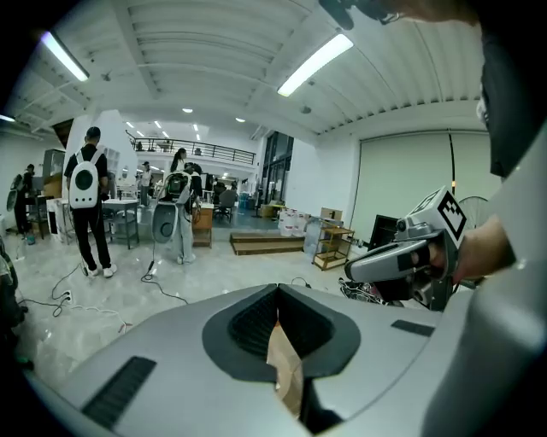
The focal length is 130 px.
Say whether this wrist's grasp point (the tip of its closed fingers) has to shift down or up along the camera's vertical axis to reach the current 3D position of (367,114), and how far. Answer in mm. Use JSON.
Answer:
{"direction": "up", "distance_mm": 2027}

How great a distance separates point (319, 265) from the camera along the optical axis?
82.25 inches

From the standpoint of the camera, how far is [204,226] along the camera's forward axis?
207.7 centimetres

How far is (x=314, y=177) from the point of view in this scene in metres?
3.27

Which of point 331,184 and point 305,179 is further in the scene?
point 305,179

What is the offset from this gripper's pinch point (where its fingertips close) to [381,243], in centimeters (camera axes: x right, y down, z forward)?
(158.6, 31.8, 149.1)

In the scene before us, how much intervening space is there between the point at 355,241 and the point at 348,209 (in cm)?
66.3

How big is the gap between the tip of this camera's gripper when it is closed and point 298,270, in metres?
2.02

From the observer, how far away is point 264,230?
9.894 feet

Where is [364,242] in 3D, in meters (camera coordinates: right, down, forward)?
(1.736, 0.465, 2.203)

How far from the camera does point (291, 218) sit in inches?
121.28

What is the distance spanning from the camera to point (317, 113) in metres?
2.14

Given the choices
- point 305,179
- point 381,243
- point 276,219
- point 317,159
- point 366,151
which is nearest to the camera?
point 381,243

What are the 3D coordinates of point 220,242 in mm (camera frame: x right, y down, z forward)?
(-1141, 497, 2544)

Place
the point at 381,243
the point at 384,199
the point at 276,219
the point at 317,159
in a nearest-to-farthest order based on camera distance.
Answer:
1. the point at 381,243
2. the point at 384,199
3. the point at 317,159
4. the point at 276,219

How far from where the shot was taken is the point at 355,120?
2017 millimetres

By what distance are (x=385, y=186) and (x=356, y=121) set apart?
145.5cm

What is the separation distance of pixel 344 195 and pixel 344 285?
5.849 feet

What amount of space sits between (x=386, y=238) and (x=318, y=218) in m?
1.20

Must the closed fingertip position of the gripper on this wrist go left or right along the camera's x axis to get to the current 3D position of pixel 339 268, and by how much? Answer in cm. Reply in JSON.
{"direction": "right", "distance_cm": 115.3}

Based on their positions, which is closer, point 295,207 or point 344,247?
point 344,247

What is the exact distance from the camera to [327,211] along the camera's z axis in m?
2.79

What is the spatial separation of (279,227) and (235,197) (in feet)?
4.35

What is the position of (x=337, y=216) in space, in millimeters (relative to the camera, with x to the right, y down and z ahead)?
(1312, -56, 2581)

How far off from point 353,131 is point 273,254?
3020 millimetres

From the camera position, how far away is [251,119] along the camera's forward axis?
2.30 meters

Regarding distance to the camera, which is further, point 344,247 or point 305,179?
point 305,179
